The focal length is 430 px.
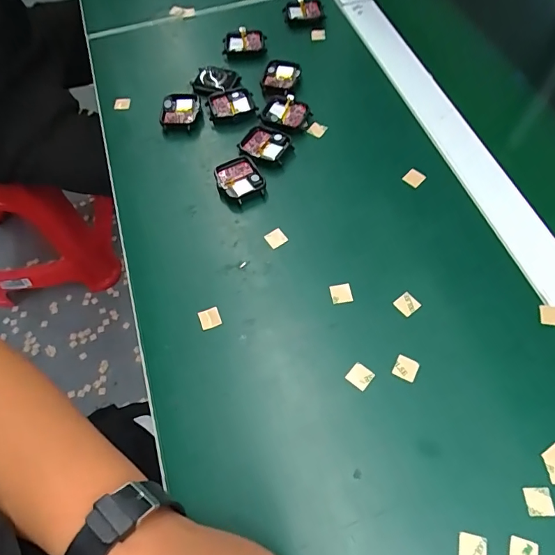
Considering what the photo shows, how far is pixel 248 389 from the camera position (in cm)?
30.7

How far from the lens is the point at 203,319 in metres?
0.329

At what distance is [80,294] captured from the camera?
3.745 ft

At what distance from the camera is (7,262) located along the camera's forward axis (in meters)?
1.312

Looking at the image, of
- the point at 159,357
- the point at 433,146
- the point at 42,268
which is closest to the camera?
the point at 159,357

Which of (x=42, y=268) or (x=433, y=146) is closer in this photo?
(x=433, y=146)

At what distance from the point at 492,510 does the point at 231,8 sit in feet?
1.843

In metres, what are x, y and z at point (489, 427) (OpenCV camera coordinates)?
(0.141, 0.099, 0.285)

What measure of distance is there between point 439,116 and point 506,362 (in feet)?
0.826

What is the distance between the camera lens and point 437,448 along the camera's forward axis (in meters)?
0.280

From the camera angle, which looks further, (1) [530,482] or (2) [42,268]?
(2) [42,268]

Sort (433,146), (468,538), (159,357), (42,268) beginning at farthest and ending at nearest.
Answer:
(42,268) → (433,146) → (159,357) → (468,538)

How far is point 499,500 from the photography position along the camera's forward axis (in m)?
0.264

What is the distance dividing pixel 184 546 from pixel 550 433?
0.774ft

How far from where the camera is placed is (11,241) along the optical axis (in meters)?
1.261

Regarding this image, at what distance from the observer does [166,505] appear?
0.241 meters

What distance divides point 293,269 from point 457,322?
0.130 meters

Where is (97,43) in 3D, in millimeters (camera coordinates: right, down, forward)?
(-226, -295, 542)

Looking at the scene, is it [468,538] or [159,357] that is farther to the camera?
[159,357]

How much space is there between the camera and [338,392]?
0.302 m

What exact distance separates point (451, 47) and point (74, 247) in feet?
2.980

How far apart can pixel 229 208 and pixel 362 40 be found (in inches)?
10.43

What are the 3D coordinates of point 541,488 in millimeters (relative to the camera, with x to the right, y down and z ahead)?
(163, 130, 266)
